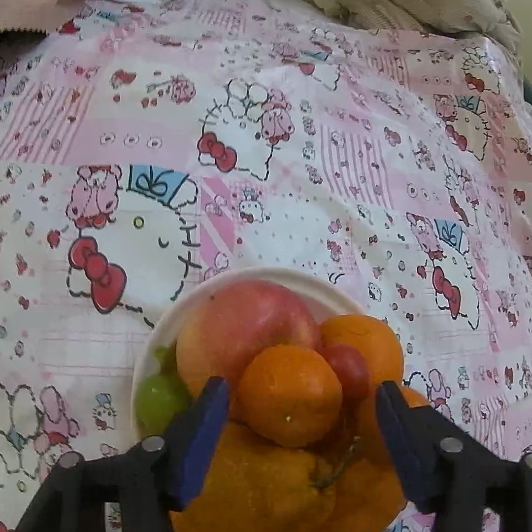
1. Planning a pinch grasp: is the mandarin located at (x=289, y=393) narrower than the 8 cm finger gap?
Yes
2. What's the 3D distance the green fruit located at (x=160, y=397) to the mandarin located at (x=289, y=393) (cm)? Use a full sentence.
The real-world distance between the green fruit located at (x=160, y=397) and the mandarin located at (x=289, y=393) is approximately 8 cm.
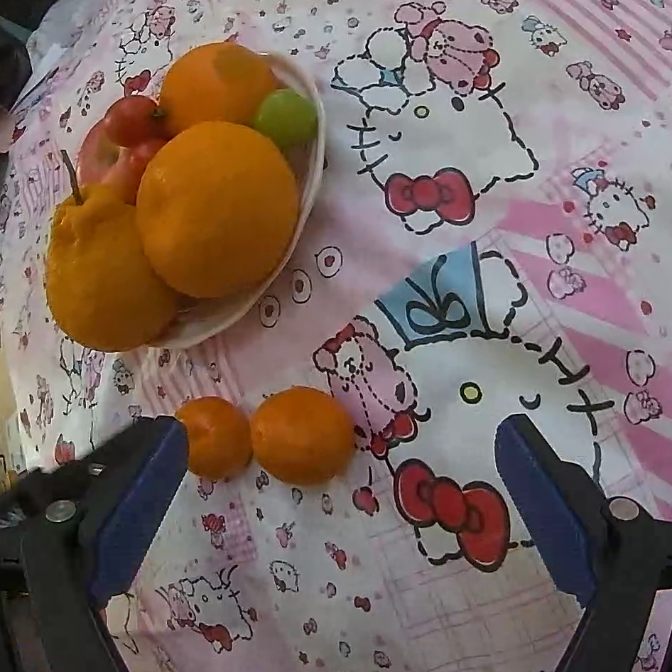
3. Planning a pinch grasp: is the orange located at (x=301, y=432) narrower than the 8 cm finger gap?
Yes
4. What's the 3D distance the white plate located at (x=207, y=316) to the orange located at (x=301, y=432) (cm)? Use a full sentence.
The real-world distance between the white plate located at (x=207, y=316) and the orange located at (x=301, y=432) is approximately 9 cm.
